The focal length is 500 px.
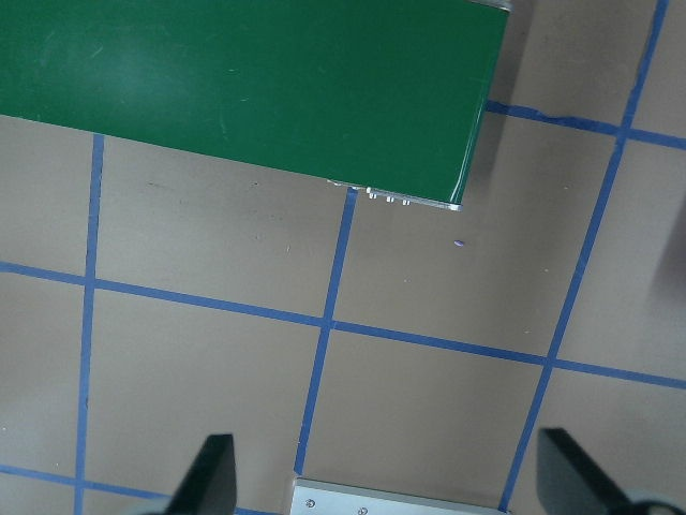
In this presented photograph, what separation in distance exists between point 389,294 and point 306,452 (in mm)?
208

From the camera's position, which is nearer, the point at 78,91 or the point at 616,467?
the point at 78,91

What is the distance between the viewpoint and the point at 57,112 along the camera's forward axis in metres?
0.390

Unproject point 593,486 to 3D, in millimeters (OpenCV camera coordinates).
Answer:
(56, 53, 113)

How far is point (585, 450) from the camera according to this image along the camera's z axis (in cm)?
55.3

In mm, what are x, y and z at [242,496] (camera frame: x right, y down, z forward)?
(-121, 276, 572)

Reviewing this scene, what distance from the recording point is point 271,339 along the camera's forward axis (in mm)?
521

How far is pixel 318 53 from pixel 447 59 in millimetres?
99

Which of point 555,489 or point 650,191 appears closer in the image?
point 555,489

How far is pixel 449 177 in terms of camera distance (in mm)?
404

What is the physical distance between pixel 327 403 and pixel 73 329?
0.279 meters

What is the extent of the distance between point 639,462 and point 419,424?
25.5 centimetres

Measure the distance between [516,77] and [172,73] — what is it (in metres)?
0.298

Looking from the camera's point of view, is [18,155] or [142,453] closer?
[18,155]

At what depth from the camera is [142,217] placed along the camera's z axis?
488mm

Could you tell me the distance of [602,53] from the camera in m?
0.446

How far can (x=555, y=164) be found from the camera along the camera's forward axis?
472 millimetres

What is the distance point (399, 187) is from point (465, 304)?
16.8 centimetres

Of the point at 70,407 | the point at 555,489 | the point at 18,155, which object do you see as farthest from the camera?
the point at 70,407

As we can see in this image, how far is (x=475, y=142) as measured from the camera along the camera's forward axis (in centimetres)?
40.0

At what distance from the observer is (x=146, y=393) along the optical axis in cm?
53.8

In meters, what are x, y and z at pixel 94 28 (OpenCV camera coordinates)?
(-0.192, -0.174, 0.376)

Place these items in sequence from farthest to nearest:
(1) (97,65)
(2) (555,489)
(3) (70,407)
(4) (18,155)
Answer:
(3) (70,407) > (4) (18,155) > (1) (97,65) > (2) (555,489)
